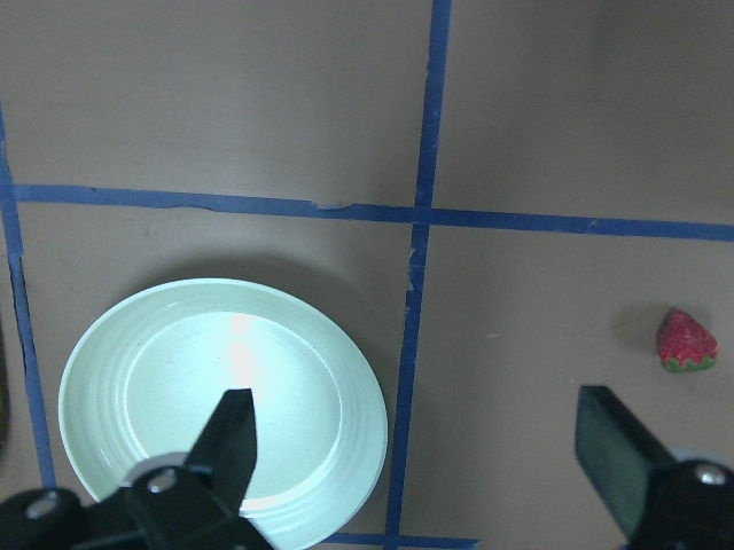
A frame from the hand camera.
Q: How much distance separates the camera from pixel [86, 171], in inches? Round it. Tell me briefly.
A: Estimated at 12 inches.
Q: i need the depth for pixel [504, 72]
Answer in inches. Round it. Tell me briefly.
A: Close to 11 inches.
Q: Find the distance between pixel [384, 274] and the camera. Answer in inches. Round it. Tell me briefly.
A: Maybe 13 inches.
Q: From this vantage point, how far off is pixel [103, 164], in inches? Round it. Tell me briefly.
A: The camera is 12 inches from pixel [103, 164].
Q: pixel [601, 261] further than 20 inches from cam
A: no
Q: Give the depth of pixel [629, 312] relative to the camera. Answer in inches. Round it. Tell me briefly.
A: That's 13 inches.
